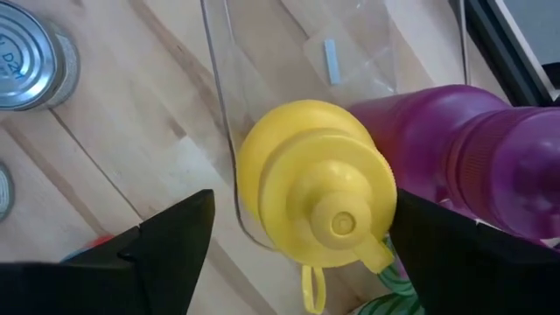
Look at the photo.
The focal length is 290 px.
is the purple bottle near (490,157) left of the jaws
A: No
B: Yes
A: No
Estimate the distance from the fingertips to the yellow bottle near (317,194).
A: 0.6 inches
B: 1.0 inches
B: 1.0 inches
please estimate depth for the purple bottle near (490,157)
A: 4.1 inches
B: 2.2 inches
A: 4.1 inches
